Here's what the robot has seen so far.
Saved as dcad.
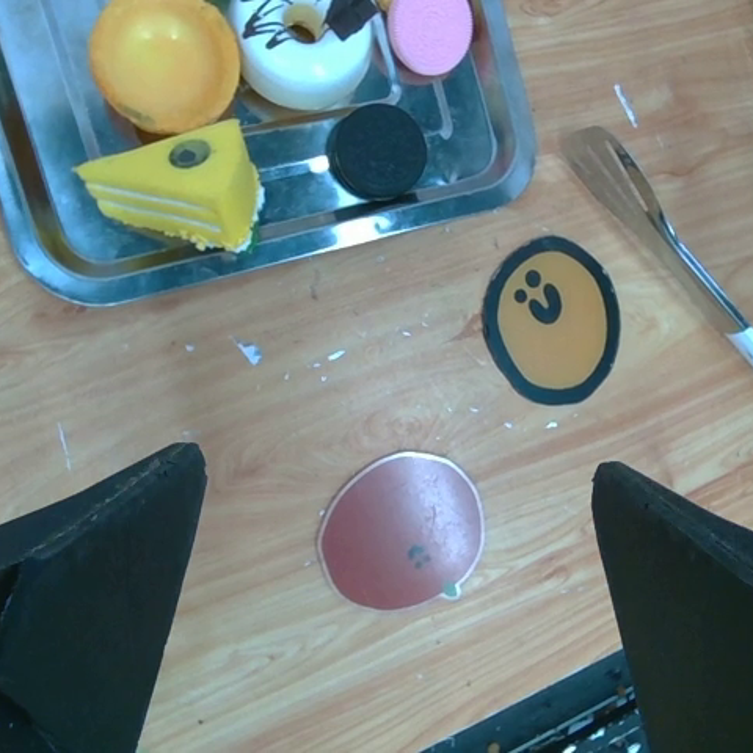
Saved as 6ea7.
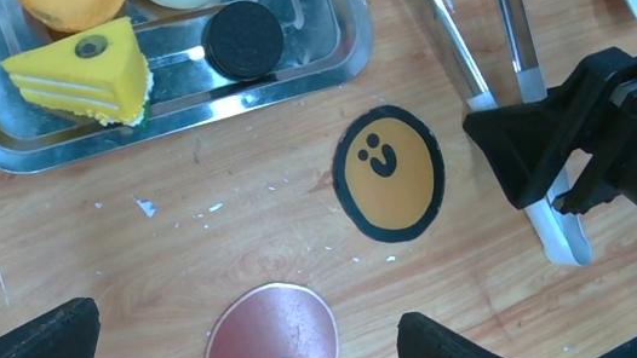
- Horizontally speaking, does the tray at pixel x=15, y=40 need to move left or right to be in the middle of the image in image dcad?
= right
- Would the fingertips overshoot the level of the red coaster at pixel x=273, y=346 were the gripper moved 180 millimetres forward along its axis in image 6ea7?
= yes
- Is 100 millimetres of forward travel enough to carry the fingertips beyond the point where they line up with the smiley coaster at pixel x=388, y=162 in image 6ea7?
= no
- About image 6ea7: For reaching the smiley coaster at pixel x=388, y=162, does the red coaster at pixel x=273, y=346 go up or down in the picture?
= up
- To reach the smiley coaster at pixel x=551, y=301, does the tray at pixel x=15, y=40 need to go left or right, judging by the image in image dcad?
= right
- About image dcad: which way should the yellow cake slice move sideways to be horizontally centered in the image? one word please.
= right
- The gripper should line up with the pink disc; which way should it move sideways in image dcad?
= right
